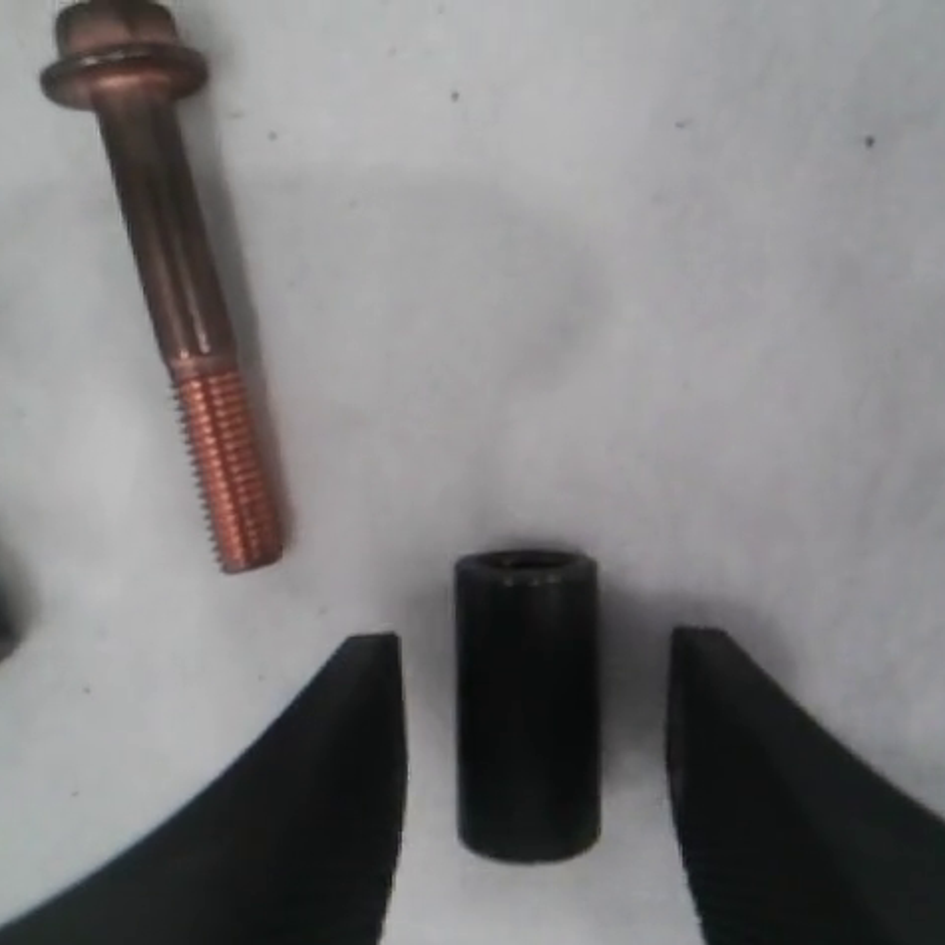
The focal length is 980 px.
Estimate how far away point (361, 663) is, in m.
0.105
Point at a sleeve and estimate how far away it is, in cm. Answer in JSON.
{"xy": [528, 717], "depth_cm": 11.6}
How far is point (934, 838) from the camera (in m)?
0.073
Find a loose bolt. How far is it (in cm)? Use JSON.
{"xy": [176, 279], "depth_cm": 12.7}
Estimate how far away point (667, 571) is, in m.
0.128
